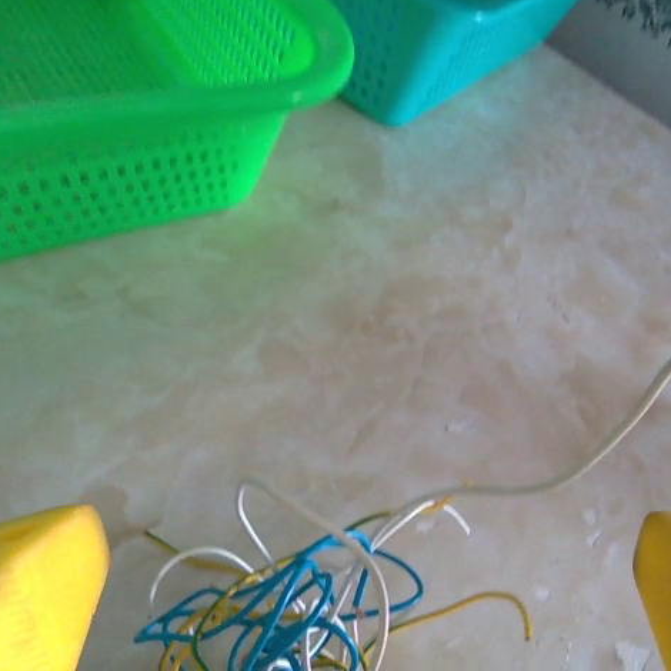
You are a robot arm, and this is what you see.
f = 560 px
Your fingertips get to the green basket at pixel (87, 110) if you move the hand 9.2 cm to the left, 5.8 cm up and 12.4 cm forward.
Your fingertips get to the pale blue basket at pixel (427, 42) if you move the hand 3.3 cm to the right, 8.1 cm up and 29.6 cm forward.
